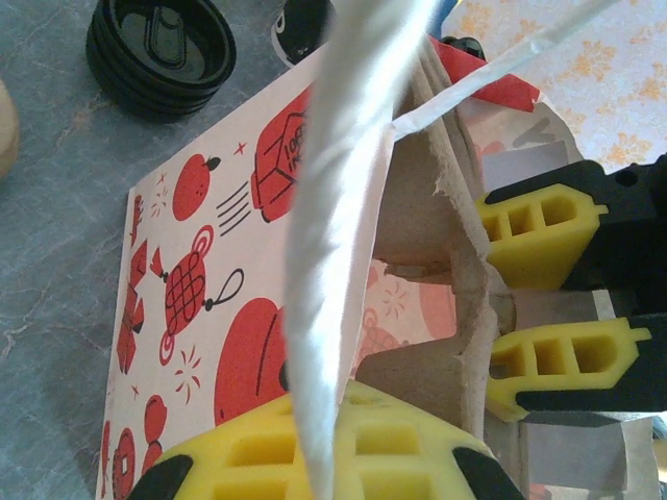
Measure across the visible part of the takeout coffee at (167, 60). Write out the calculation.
Actual span ≈ 9.9 cm
Edges: (88, 60), (236, 60)
Span in pixels = 236 − 88 = 148 px
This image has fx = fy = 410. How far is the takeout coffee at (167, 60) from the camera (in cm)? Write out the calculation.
Depth = focal length × actual span ÷ span in pixels = 410 × 9.9 ÷ 148 = 27.4 cm
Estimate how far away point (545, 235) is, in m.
0.135
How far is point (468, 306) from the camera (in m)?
0.120
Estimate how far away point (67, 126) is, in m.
0.283
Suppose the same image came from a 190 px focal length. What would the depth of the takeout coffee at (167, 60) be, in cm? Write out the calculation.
Depth = focal length × actual span ÷ span in pixels = 190 × 9.9 ÷ 148 = 12.7 cm
